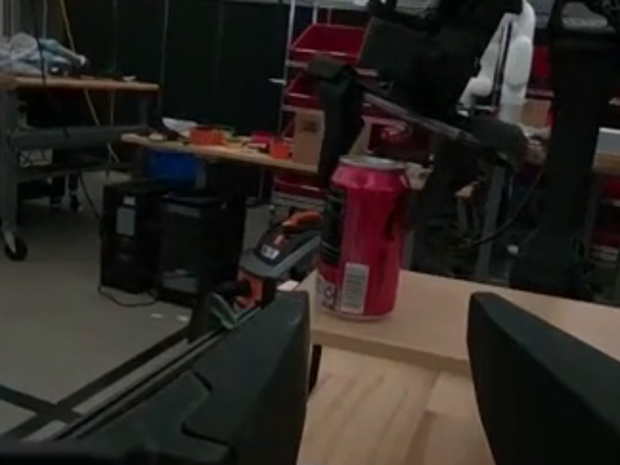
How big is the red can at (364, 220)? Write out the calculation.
Physical span: about 12.8 cm
Endpoints: (352, 318), (372, 157)
Span in the image = sqrt((372 - 352)^2 + (318 - 157)^2) = 162 px
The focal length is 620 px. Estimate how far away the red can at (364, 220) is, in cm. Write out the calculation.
Distance from the camera = focal length * physical span / span in the image = 620 * 12.8 / 162 = 49.0 cm
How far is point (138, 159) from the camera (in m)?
3.52
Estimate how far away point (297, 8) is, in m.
4.81
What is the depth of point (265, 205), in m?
3.63
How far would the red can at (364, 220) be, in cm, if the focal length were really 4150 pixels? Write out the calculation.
Distance from the camera = focal length * physical span / span in the image = 4150 * 12.8 / 162 = 327.9 cm
